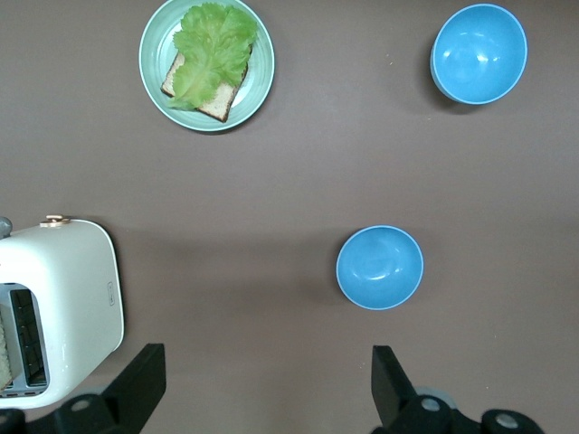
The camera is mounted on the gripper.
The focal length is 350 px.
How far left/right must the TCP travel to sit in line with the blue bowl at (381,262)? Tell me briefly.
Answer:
About 15.7 cm right, I think.
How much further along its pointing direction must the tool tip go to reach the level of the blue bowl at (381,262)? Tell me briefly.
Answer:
41.6 cm or so.
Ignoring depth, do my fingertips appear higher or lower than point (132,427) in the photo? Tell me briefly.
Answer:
In the photo, the fingertips appear higher than point (132,427).
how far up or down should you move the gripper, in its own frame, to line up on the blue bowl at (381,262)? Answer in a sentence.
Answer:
It's 4.4 cm down in the gripper's frame.
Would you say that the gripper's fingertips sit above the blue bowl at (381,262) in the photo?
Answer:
No.
